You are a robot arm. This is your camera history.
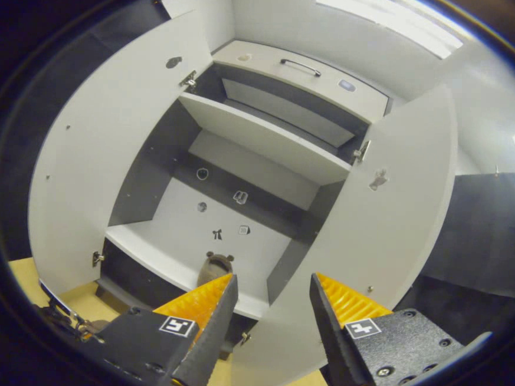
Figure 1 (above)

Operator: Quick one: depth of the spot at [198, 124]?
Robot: Roughly 24.0 inches.
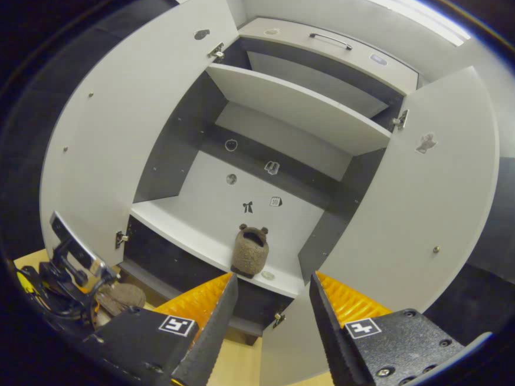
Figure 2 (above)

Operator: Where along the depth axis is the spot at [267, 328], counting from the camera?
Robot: 14.9 inches or so.
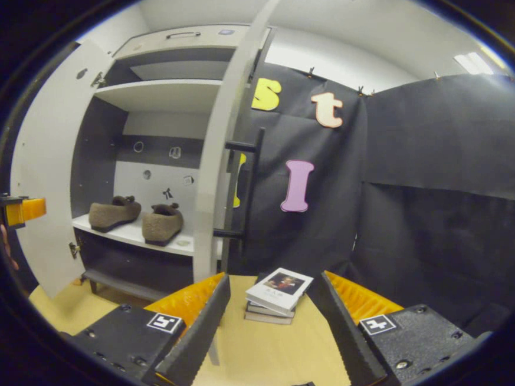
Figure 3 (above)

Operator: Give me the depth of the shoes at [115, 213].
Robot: The depth is 16.3 inches.
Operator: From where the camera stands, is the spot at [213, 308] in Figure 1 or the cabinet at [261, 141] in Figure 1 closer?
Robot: That's the spot at [213, 308] in Figure 1.
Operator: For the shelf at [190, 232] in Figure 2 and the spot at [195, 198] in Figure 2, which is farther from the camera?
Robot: That's the spot at [195, 198] in Figure 2.
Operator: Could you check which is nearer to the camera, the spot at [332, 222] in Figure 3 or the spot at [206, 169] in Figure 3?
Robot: The spot at [206, 169] in Figure 3, it seems.
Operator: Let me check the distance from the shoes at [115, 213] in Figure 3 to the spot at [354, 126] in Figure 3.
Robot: Approximately 50.3 inches.
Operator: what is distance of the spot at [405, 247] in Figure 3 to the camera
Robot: Estimated at 26.6 inches.
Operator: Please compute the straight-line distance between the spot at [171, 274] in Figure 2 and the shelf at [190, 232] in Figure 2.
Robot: I'd say 7.7 inches.
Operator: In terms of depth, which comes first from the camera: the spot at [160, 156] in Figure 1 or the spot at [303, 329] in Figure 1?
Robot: The spot at [303, 329] in Figure 1 is in front.
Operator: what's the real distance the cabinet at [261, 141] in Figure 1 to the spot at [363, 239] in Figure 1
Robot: I'd say 15.5 inches.
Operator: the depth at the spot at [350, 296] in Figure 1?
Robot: Around 3.6 inches.
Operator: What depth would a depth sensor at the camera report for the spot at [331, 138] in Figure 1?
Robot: Roughly 22.9 inches.
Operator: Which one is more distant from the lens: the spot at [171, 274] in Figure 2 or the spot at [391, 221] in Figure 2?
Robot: The spot at [171, 274] in Figure 2, by depth.
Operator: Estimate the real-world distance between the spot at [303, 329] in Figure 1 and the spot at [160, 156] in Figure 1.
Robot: Roughly 23.3 inches.
